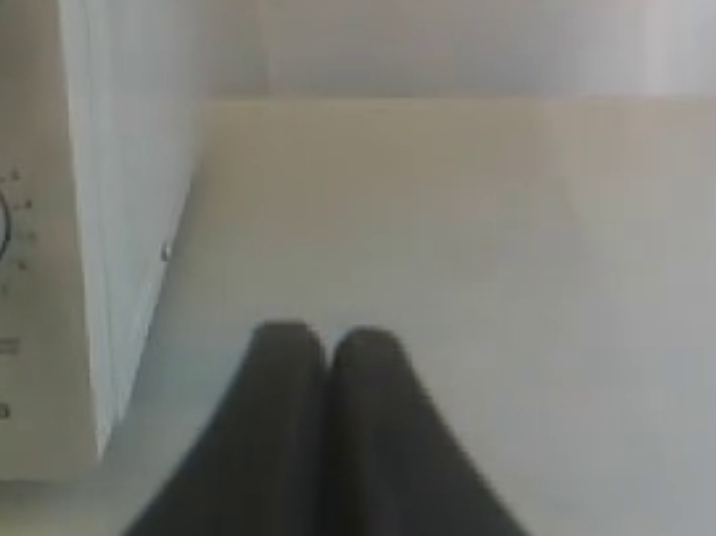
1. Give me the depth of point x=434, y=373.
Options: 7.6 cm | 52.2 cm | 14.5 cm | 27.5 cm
52.2 cm
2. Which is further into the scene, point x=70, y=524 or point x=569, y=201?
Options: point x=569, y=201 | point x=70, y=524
point x=569, y=201
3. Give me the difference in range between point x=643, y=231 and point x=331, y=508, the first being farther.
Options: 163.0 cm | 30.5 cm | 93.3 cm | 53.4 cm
53.4 cm
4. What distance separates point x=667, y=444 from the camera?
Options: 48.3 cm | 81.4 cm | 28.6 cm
48.3 cm
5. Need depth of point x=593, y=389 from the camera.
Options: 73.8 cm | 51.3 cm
51.3 cm
